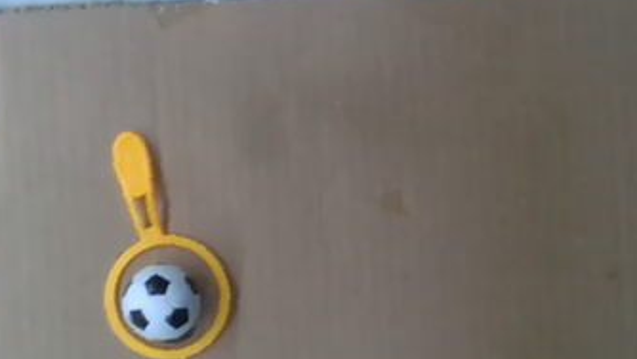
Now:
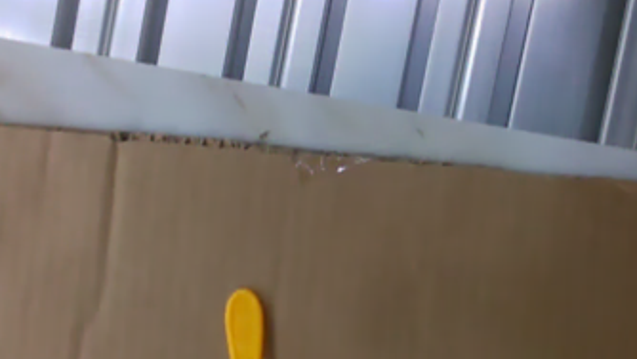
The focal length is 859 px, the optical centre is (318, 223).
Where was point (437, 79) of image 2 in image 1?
out of view
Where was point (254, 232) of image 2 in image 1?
[126, 79]
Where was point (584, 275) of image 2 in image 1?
[421, 70]
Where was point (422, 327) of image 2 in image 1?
[290, 139]
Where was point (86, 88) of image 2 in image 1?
out of view
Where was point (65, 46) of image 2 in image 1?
out of view
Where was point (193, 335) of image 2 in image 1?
[86, 181]
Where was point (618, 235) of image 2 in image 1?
[443, 30]
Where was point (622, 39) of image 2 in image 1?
out of view
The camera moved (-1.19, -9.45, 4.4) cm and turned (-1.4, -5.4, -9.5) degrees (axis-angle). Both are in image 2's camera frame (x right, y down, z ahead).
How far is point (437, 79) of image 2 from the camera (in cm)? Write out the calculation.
Same point in image 1: out of view, so can't triangulate
Depth by eye ~ 37.9 cm
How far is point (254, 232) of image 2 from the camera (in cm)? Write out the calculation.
Same point in image 1: (126, 79)
Lens distortion: small
Corrected for the turn = (126, 79) rotated by (1.4, 5.4, 9.5) degrees = (236, 37)
Disparity in y = 37 - 232 = -195 px
Pixels from centre = 37 - 223 = -186 px
Depth = (focal length * move down - pixels from centre * move ahead) / disparity = (859 * (-9.45) - (-186) * 4.4) / (-195) = (-8117.55 - (-818.4)) / (-195) = -7299.15 / (-195) = 37.4 cm
